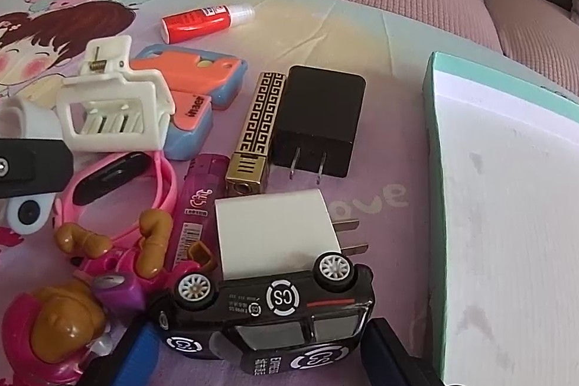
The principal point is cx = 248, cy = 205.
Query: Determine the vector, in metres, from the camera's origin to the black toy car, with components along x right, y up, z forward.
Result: (0.003, -0.028, 0.101)
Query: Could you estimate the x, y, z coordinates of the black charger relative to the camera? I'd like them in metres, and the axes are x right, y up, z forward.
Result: (0.031, 0.056, 0.165)
